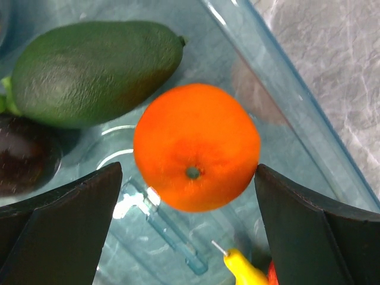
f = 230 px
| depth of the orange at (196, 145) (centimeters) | 11.6 |
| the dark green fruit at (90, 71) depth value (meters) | 0.120 |
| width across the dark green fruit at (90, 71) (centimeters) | 5.7 |
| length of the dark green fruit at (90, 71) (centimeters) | 9.0 |
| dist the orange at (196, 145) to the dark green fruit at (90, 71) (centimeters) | 6.7 |
